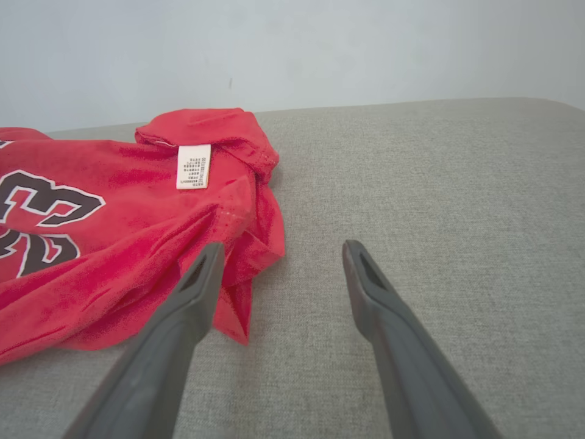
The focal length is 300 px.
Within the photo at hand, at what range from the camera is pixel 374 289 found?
86 millimetres

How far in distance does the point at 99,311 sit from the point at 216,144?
132mm

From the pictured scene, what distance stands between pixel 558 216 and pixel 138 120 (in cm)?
63.8

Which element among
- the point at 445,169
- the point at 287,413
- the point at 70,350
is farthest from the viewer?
the point at 445,169

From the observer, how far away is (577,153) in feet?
0.81

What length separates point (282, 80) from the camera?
1.717 ft

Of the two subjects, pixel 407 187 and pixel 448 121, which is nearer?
pixel 407 187

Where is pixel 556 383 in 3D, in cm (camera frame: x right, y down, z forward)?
(11.2, 6.9, 11.6)

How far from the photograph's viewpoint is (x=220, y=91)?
543 mm

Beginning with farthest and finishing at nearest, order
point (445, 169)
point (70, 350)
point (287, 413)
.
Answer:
point (445, 169) > point (70, 350) > point (287, 413)

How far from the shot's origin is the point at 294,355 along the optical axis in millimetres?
136

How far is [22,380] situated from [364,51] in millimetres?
549

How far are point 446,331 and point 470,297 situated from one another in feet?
0.08

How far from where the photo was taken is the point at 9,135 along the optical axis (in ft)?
0.76

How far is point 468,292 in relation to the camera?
15.1cm

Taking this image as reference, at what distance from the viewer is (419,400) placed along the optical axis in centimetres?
5.7

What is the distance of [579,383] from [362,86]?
0.49 meters

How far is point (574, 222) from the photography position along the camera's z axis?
18.3 centimetres

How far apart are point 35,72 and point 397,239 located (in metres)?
0.70

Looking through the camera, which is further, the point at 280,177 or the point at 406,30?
the point at 406,30

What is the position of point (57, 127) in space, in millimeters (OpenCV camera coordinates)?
(-468, -183, 604)

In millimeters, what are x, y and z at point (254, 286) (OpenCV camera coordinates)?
(-21, 37, 166)

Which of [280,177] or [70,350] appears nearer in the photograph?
[70,350]
